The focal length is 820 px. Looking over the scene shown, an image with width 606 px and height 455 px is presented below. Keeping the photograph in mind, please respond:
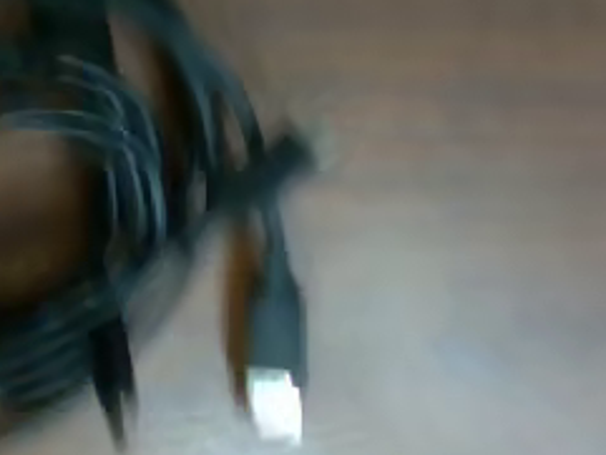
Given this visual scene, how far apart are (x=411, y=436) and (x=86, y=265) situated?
11.4 cm

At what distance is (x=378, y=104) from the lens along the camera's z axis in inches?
8.09

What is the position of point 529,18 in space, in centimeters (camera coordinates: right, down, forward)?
(5.6, -5.3, 22.2)

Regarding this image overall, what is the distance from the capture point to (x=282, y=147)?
191 millimetres

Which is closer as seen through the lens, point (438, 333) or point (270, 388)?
point (270, 388)

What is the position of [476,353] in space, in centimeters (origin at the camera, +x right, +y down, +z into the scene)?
(4.7, 3.6, 24.7)

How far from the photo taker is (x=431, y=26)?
0.680 ft

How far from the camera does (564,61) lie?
0.232 m

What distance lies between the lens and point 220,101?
0.595ft

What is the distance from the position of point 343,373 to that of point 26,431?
0.085 meters

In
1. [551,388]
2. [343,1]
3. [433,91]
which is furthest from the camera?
[551,388]

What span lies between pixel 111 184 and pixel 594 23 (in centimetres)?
13.8

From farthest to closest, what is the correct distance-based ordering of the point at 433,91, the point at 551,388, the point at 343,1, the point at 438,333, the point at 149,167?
the point at 551,388, the point at 438,333, the point at 433,91, the point at 343,1, the point at 149,167

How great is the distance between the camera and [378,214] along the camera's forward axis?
21.5 cm

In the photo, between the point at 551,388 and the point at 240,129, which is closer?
the point at 240,129

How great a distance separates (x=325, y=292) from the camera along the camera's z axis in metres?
0.213

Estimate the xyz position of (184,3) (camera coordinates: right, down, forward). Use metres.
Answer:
(-0.025, -0.048, 0.173)

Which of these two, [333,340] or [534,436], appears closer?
[333,340]

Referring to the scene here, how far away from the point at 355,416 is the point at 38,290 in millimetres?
99

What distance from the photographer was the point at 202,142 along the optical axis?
0.591ft

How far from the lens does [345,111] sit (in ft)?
0.661

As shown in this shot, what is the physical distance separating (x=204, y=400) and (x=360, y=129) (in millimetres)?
77

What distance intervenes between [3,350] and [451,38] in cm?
13.0
